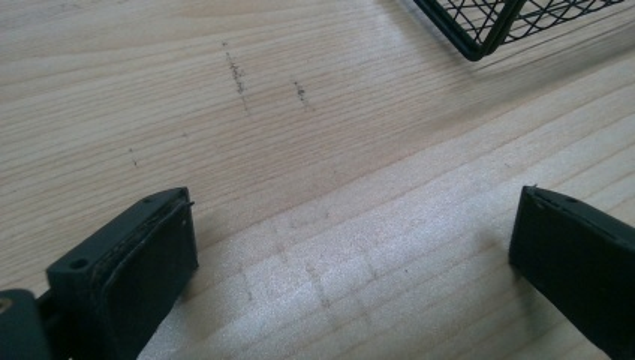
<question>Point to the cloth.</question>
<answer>no cloth in view</answer>
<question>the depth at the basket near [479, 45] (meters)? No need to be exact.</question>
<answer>0.12</answer>
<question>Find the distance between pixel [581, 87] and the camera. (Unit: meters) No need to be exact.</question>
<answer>0.13</answer>
